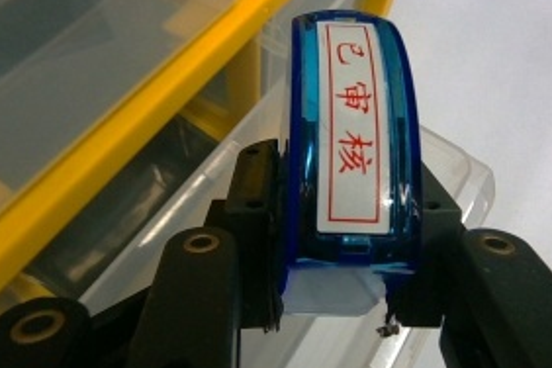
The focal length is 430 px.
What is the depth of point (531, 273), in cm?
6.6
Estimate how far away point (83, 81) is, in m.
0.099
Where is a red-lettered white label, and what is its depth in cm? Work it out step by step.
Pixel: (355, 143)
Opposite edges: (320, 128), (386, 128)
Size in pixels = 386 − 320 = 66 px
Physical size ≈ 1.2 cm
Distance from the camera = focal length × physical size / size in pixels = 430 × 1.2 / 66 = 7.8 cm
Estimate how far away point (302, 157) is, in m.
0.072
